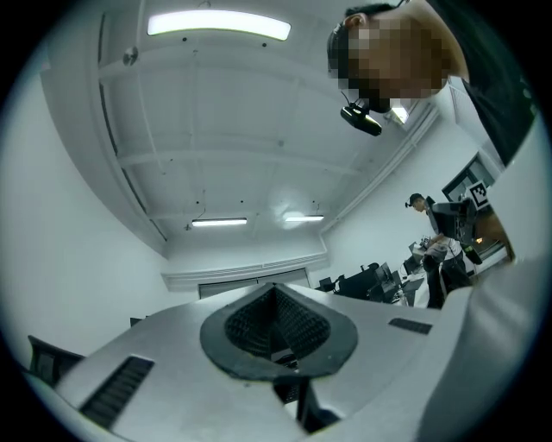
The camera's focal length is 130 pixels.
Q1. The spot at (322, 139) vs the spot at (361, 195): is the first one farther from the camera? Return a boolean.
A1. False

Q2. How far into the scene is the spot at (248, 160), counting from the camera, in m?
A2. 2.19

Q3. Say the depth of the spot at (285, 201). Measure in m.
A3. 3.63

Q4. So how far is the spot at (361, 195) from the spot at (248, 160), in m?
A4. 3.12

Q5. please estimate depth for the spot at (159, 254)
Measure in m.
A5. 2.76

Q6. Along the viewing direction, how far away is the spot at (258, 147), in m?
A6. 2.18

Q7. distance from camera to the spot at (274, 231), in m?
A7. 4.57

